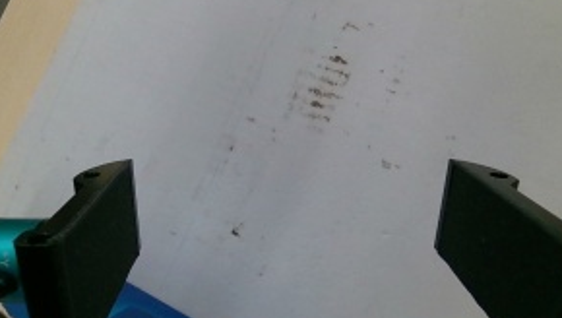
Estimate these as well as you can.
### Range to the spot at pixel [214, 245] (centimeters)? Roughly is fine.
37

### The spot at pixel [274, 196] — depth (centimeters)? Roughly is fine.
38

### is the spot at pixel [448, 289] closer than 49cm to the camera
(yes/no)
yes

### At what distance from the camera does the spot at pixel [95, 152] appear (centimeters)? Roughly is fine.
39

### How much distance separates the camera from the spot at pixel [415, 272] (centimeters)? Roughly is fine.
36

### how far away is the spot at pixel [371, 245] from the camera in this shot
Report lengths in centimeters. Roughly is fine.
36

